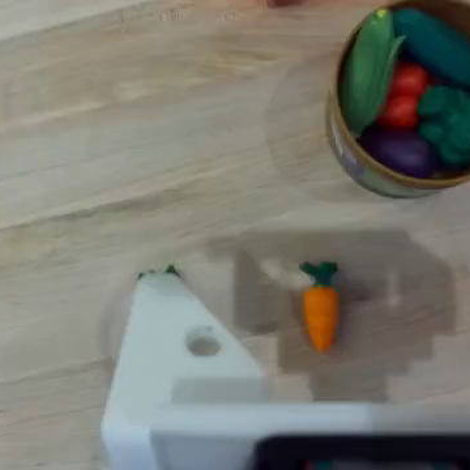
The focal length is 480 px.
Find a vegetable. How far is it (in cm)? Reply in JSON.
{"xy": [321, 308], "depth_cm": 39.7}
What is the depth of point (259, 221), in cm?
44.7
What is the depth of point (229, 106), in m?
0.472
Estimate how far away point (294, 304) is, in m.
0.428
